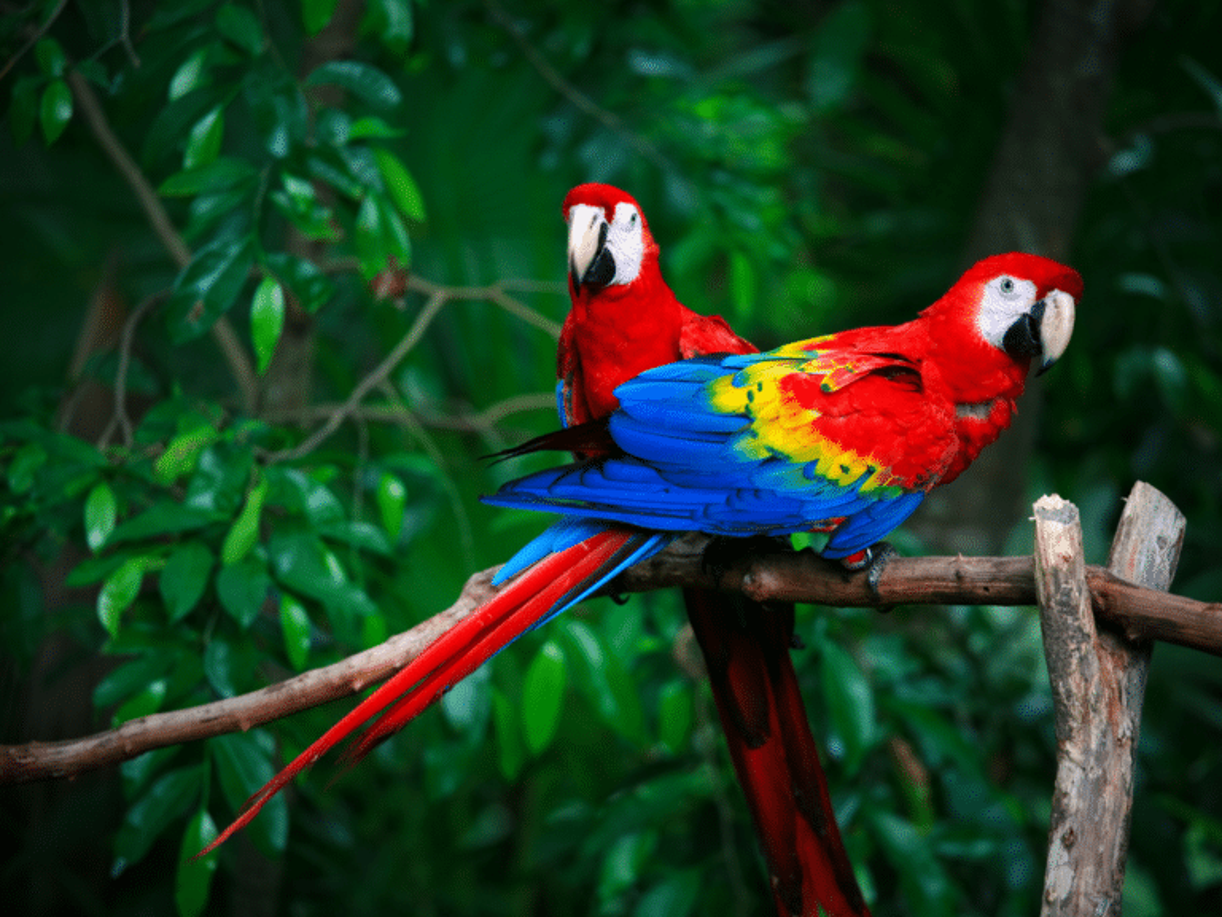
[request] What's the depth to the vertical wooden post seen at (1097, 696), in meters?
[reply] 0.977 m.
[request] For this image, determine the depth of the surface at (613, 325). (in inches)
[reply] 47.1 in.
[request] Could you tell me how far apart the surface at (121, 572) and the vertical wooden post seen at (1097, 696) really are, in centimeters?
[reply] 87.4 cm.
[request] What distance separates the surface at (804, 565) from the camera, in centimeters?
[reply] 112.0 cm.
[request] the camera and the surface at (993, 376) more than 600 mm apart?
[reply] Yes.
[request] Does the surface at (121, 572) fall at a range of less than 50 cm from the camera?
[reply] No.
